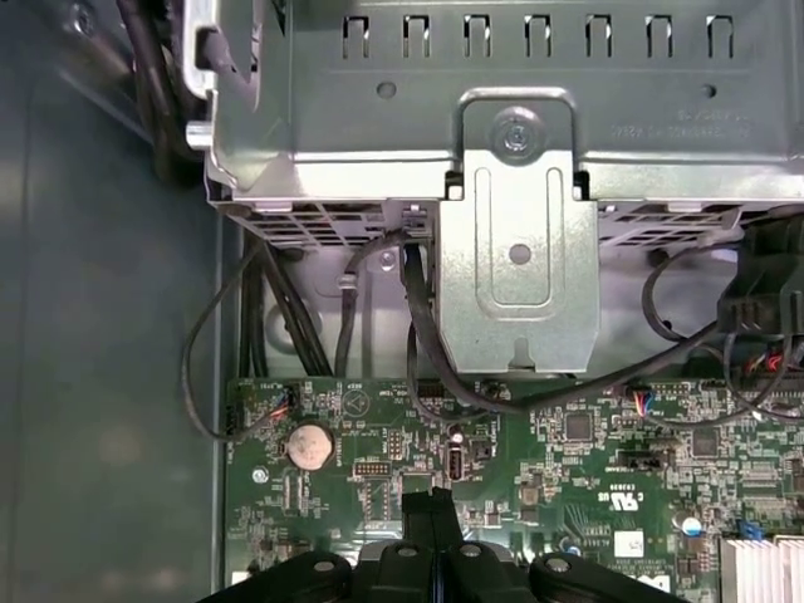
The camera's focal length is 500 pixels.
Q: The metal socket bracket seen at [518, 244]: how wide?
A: 0.048 metres
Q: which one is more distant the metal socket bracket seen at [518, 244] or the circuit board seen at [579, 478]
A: The circuit board
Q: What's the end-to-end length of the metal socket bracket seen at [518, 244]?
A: 0.079 metres
